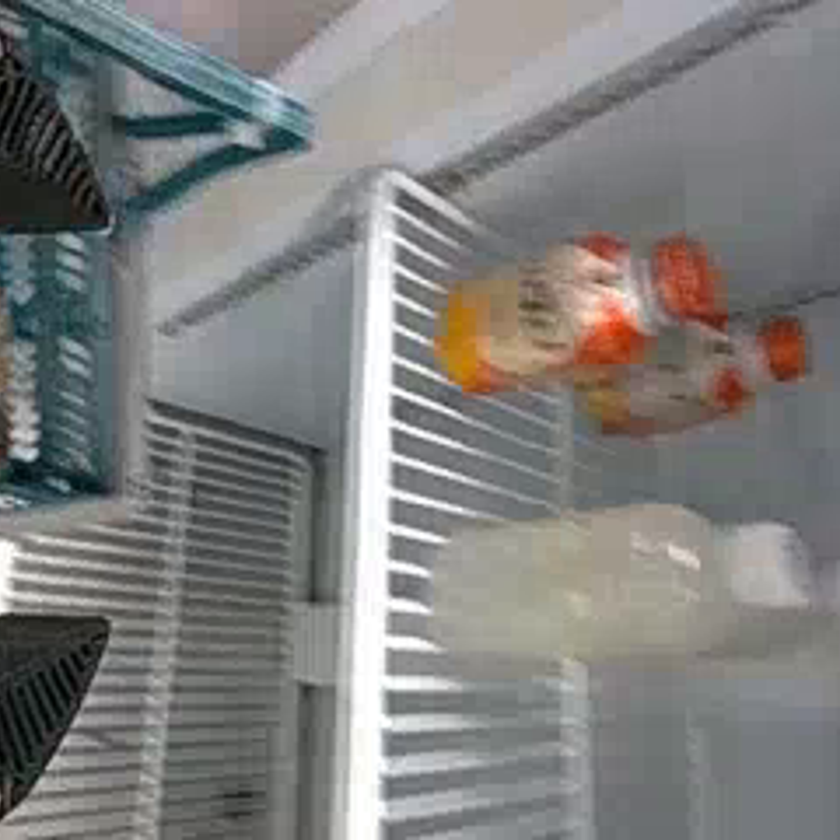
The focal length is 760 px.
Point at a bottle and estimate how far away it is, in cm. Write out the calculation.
Position in the image: (558, 313)
Edges: (437, 335), (718, 276)
Apparent span = sqrt((718 - 437)**2 + (335 - 276)**2) = 287 px
Actual span ~ 13.5 cm
Depth = focal length * actual span / apparent span = 760 * 13.5 / 287 = 35.7 cm
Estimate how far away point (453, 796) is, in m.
0.35
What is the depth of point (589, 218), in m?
0.46
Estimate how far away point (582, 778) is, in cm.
41.6
